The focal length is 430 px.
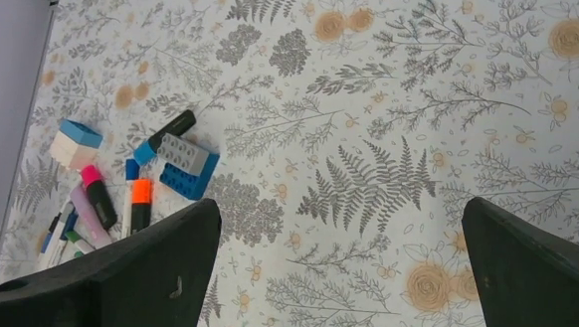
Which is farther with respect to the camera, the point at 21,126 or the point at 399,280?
the point at 21,126

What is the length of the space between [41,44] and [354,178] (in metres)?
0.737

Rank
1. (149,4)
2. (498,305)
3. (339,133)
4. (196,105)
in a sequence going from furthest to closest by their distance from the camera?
1. (149,4)
2. (196,105)
3. (339,133)
4. (498,305)

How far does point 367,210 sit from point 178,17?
42.8 cm

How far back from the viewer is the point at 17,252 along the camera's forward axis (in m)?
0.764

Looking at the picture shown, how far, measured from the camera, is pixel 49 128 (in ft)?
2.592

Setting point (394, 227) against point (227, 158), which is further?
point (227, 158)

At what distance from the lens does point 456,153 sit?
399 mm

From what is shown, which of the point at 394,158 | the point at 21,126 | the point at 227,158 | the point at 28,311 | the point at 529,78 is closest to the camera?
the point at 28,311

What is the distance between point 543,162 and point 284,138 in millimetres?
281

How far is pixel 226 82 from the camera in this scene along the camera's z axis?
1.915 ft

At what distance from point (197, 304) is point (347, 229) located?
328 mm

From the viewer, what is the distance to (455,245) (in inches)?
15.13

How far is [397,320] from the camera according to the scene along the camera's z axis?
401 millimetres

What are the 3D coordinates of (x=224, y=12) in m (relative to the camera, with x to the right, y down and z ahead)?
(-0.089, -0.212, 0.613)

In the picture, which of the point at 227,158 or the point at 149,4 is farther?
the point at 149,4

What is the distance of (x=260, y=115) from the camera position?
541 mm

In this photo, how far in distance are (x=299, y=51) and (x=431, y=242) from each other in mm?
277

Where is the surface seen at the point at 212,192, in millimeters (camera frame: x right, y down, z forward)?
(-95, 36, 559)

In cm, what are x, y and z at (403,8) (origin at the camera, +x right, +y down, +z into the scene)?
(12.6, -17.2, 46.0)

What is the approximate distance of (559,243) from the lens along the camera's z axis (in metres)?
0.091

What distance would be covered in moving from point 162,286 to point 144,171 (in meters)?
0.553

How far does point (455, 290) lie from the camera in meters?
0.377
